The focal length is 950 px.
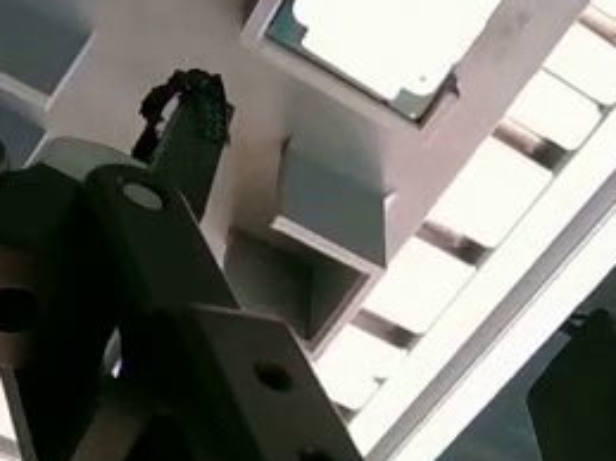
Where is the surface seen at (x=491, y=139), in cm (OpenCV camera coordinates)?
(5.3, -2.6, 27.5)

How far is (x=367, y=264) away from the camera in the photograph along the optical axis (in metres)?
0.246

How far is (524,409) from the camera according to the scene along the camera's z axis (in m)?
1.436

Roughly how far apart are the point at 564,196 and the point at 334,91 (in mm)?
84

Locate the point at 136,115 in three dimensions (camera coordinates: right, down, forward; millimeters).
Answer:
(-48, -32, 270)

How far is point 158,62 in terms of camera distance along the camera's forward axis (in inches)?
10.29

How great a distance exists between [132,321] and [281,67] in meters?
0.158

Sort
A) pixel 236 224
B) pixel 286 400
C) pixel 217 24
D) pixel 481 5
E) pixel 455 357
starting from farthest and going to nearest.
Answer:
pixel 455 357 → pixel 236 224 → pixel 217 24 → pixel 481 5 → pixel 286 400

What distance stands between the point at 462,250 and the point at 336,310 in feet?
0.203

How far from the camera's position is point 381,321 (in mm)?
315

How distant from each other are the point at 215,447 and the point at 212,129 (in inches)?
2.86

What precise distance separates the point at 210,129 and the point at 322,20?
0.101 meters

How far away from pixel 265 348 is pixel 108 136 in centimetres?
19.2

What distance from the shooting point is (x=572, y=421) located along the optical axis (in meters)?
0.143

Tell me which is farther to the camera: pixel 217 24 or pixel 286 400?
pixel 217 24

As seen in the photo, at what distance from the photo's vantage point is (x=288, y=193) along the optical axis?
251 mm

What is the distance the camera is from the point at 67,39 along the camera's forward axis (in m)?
0.251

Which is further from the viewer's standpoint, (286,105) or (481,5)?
(286,105)

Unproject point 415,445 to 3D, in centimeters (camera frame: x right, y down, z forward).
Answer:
(3.9, 7.9, 33.9)

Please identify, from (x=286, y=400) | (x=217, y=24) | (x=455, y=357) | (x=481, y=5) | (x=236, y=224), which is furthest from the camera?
(x=455, y=357)

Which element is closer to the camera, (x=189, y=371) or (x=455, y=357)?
(x=189, y=371)

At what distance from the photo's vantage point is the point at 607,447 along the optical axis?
134mm

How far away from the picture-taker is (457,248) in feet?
0.981
